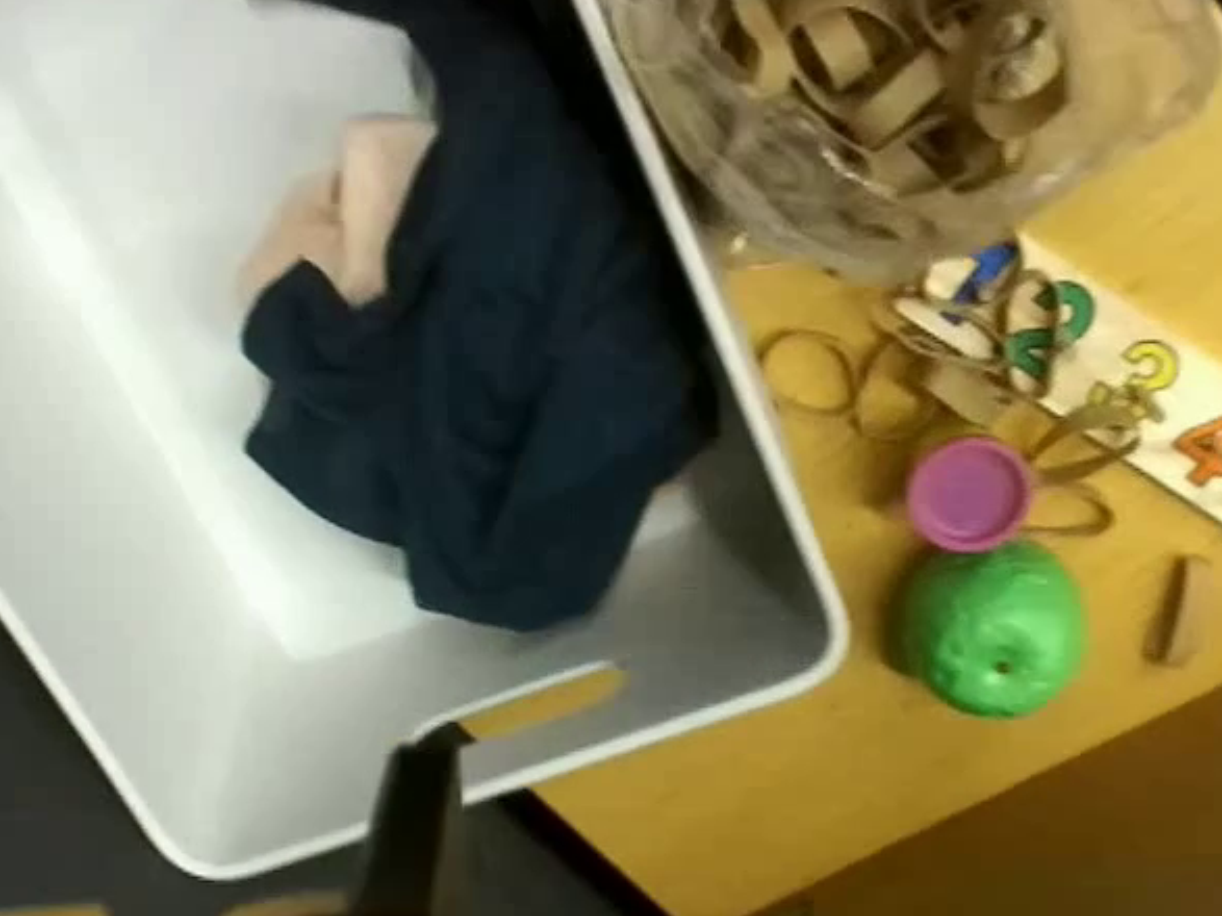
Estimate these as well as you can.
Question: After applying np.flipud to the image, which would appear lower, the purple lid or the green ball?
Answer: the purple lid

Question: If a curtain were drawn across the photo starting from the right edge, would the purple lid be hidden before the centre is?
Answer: yes

